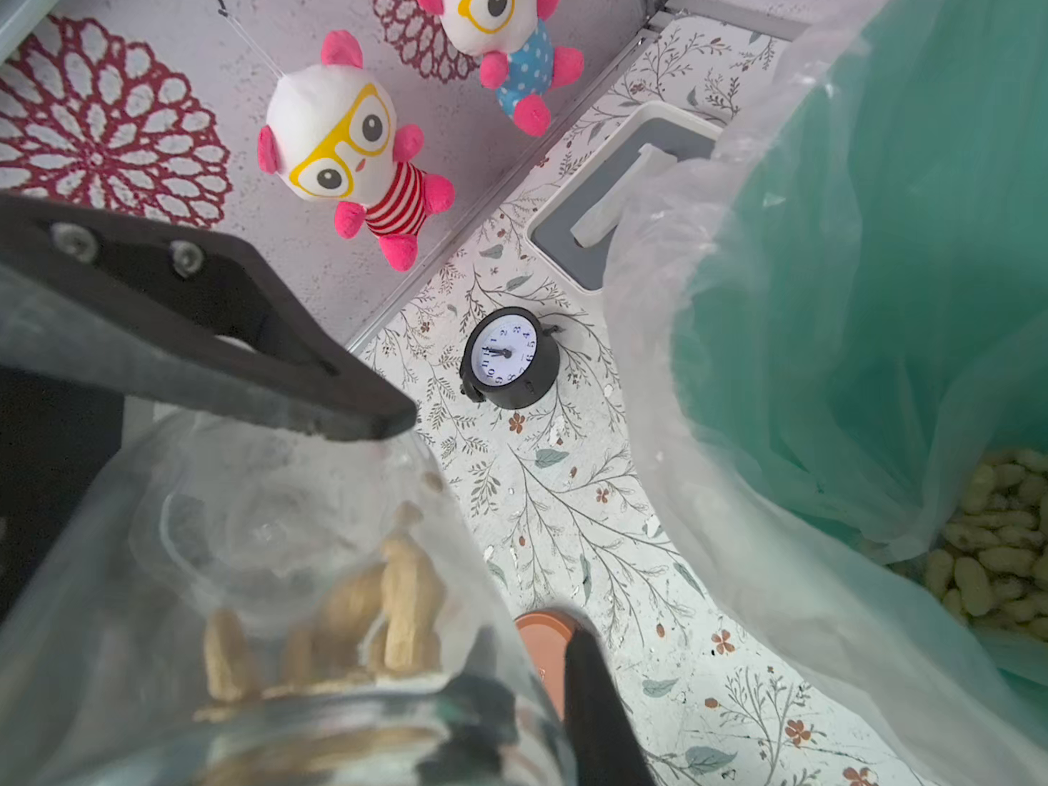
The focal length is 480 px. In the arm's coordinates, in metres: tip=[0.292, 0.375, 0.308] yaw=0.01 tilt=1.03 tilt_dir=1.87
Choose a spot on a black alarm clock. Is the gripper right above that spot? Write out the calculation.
Black alarm clock: pixel (508, 371)
Spot straight below the gripper: (716, 667)
Error right in the picture ~ -0.143 m
Error up in the picture ~ 0.225 m
Picture right, in the arm's axes = (cos(yaw), sin(yaw)) = (cos(0.01), sin(0.01)) = (1.000, 0.010)
Picture up, in the arm's axes = (-sin(yaw), cos(yaw)) = (-0.010, 1.000)
Move = error right * picture right + error up * picture up = -0.143 * (1.000, 0.010) + 0.225 * (-0.010, 1.000) = (-0.145, 0.224) m
Target = tip + move = (0.292, 0.375) + (-0.145, 0.224) = (0.147, 0.599) m
Distance to move = sqrt((-0.145)**2 + 0.224**2) = 0.267 m
Lined up (within 0.02 m)? 0.267 >= 0.02, so no
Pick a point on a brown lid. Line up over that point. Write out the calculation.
Brown lid: pixel (546, 627)
Spot straight below the gripper: (716, 667)
Error right in the picture ~ -0.117 m
Error up in the picture ~ 0.024 m
Picture right, in the arm's axes = (cos(yaw), sin(yaw)) = (cos(0.01), sin(0.01)) = (1.000, 0.010)
Picture up, in the arm's axes = (-sin(yaw), cos(yaw)) = (-0.010, 1.000)
Move = error right * picture right + error up * picture up = -0.117 * (1.000, 0.010) + 0.024 * (-0.010, 1.000) = (-0.117, 0.023) m
Target = tip + move = (0.292, 0.375) + (-0.117, 0.023) = (0.175, 0.398) m
Distance to move = sqrt((-0.117)**2 + 0.023**2) = 0.119 m
Already lined up (within 0.02 m)? 0.119 >= 0.02, so no
